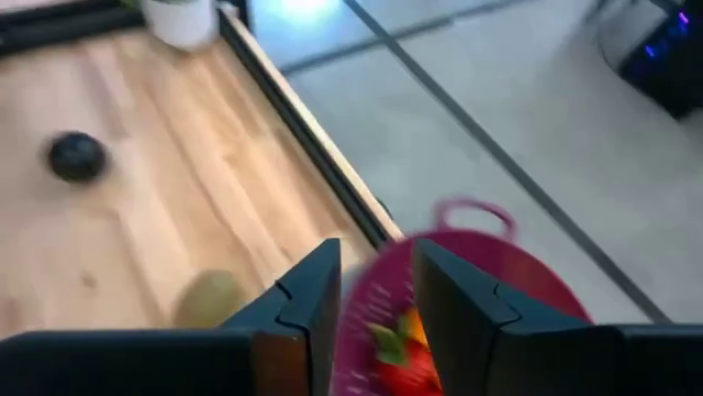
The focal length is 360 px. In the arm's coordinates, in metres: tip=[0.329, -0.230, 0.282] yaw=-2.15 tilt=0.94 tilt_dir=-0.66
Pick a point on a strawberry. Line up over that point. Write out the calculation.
Strawberry: pixel (392, 343)
Spot straight below the gripper: (349, 331)
Error right in the picture ≈ 0.026 m
Error up in the picture ≈ -0.003 m
Picture right, in the arm's axes = (cos(yaw), sin(yaw)) = (cos(-2.15), sin(-2.15)) = (-0.547, -0.837)
Picture up, in the arm's axes = (-sin(yaw), cos(yaw)) = (0.837, -0.547)
Move = error right × picture right + error up × picture up = 0.026 × (-0.547, -0.837) + (-0.003) × (0.837, -0.547) = (-0.017, -0.020) m
Goal = tip + move = (0.329, -0.230) + (-0.017, -0.020) = (0.312, -0.250) m
Distance to move = √((-0.017)² + (-0.020)²) = 0.026 m
Lined up already (within 0.02 m)? 0.026 ≥ 0.02, so no
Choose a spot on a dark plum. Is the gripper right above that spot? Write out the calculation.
Dark plum: pixel (76, 156)
Spot straight below the gripper: (349, 331)
Error right in the picture ≈ -0.284 m
Error up in the picture ≈ 0.200 m
Picture right, in the arm's axes = (cos(yaw), sin(yaw)) = (cos(-2.15), sin(-2.15)) = (-0.547, -0.837)
Picture up, in the arm's axes = (-sin(yaw), cos(yaw)) = (0.837, -0.547)
Move = error right × picture right + error up × picture up = -0.284 × (-0.547, -0.837) + 0.200 × (0.837, -0.547) = (0.323, 0.128) m
Goal = tip + move = (0.329, -0.230) + (0.323, 0.128) = (0.652, -0.102) m
Distance to move = √(0.323² + 0.128²) = 0.347 m
Lined up (within 0.02 m)? 0.347 ≥ 0.02, so no
